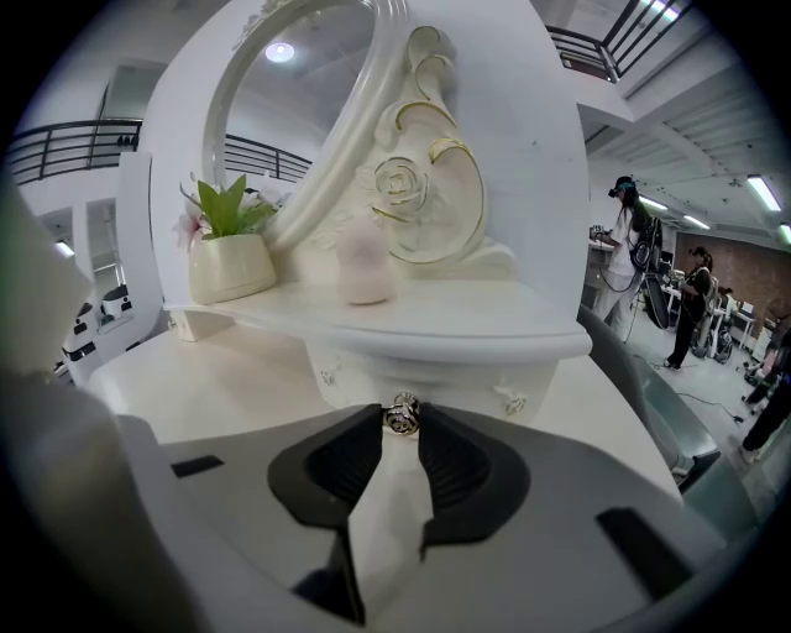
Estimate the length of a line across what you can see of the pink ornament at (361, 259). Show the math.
True size ≈ 3.4 cm
Opposite edges: (337, 261), (389, 258)
Apparent size = √((389 − 337)² + (261 − 258)²) = 52 px
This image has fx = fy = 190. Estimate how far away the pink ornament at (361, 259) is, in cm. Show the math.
Distance = focal length × true size / apparent size = 190 × 3.4 / 52 = 12.4 cm
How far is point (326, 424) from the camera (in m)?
0.077
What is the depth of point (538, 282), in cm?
19.7
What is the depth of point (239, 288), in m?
0.183
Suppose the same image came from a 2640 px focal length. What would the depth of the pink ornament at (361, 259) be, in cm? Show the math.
Distance = focal length × true size / apparent size = 2640 × 3.4 / 52 = 172.6 cm
